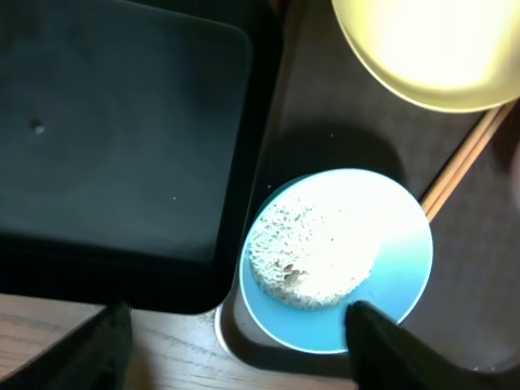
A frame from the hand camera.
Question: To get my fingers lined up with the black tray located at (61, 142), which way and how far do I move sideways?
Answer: left: 110 mm

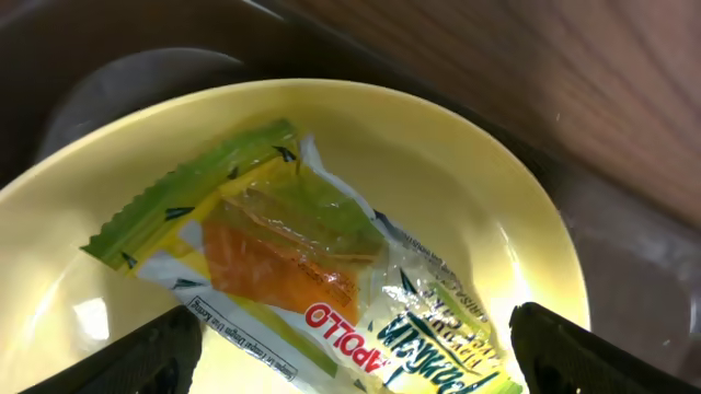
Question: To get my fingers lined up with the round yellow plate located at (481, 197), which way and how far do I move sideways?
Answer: right: 40 mm

